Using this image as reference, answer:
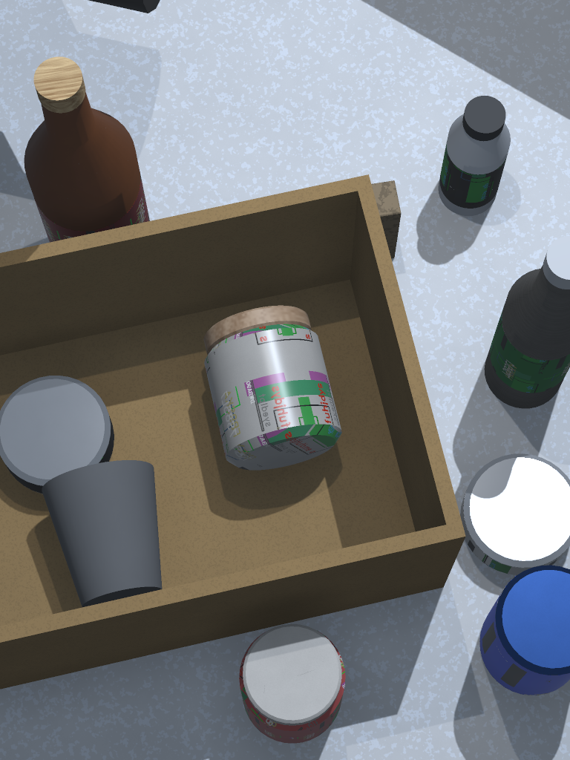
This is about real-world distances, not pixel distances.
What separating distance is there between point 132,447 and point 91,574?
0.429 feet

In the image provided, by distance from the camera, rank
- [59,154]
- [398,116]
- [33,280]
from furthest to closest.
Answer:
[398,116] > [33,280] > [59,154]

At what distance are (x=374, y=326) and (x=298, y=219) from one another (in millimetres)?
104

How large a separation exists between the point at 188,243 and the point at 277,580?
251mm

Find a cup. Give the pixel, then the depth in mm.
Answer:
[107,528], 1196 mm

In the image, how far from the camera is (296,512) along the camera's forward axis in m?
1.277

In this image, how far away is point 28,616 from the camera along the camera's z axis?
49.37 inches

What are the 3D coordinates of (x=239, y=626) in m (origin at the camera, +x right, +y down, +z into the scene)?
(-0.032, 0.176, 1.223)

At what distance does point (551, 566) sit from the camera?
3.799ft

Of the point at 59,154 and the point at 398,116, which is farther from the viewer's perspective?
the point at 398,116

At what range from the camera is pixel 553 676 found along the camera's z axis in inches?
44.97

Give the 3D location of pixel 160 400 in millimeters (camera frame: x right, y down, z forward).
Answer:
(-94, 15, 1304)

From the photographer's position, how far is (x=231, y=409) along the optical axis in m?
1.226

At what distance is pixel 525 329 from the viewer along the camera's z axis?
1.166 meters

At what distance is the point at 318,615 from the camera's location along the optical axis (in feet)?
4.113

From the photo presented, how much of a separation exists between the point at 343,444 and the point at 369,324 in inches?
3.69

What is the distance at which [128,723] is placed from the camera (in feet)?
4.045

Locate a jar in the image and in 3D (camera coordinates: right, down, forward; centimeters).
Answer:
(270, 388), at (-1.0, 0.6, 121.6)

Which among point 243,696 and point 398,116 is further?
point 398,116
